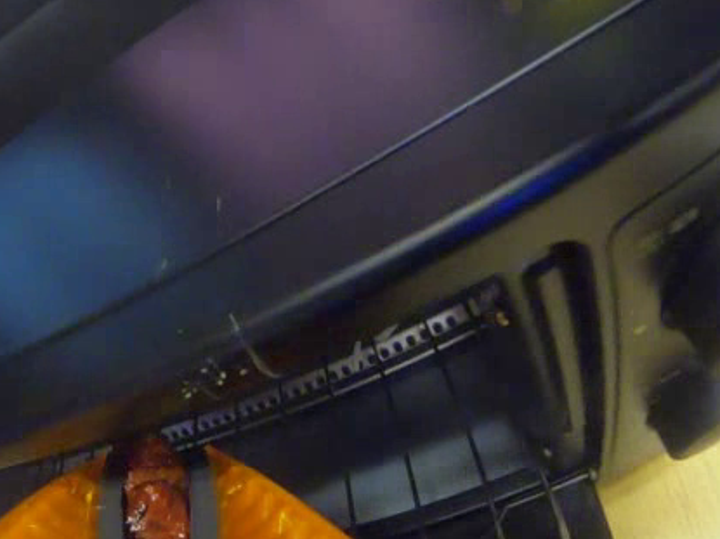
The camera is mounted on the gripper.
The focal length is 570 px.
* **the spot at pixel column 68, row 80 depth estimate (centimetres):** 53.3
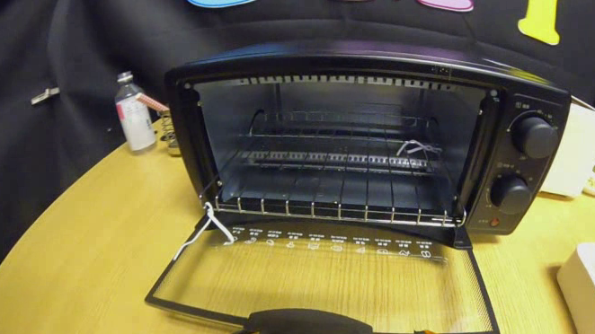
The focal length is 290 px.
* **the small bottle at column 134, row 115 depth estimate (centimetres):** 51.9
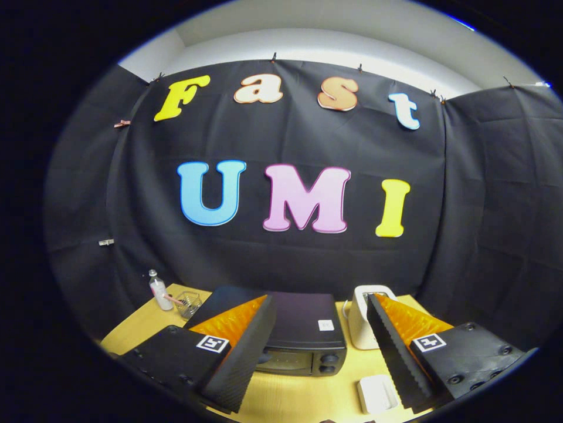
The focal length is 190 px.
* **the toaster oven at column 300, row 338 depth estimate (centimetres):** 28.7
